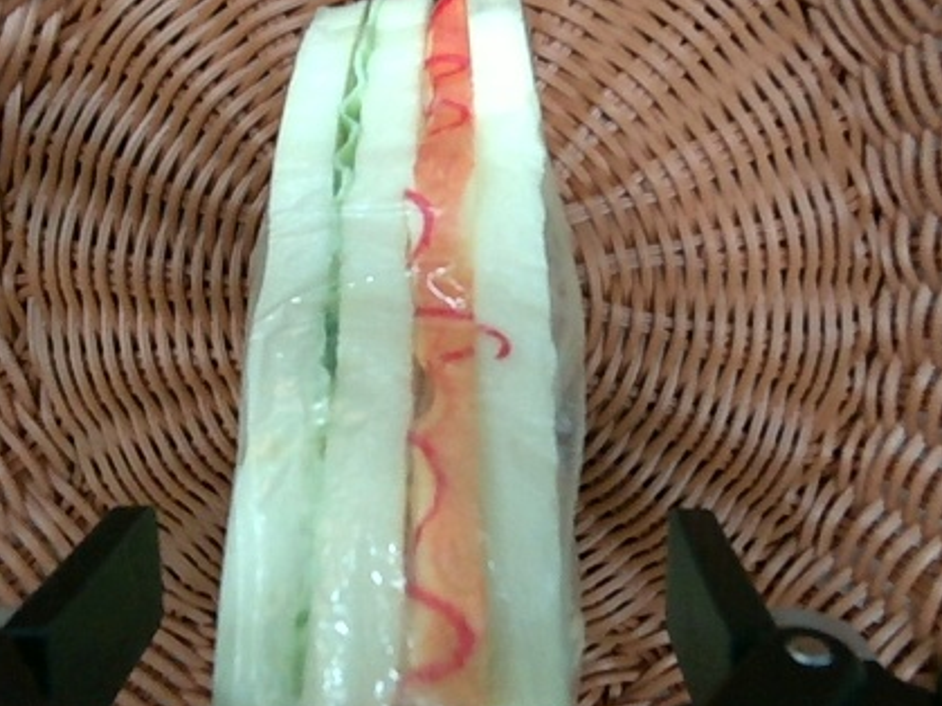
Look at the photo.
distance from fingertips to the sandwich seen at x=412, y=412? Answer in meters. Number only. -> 0.043
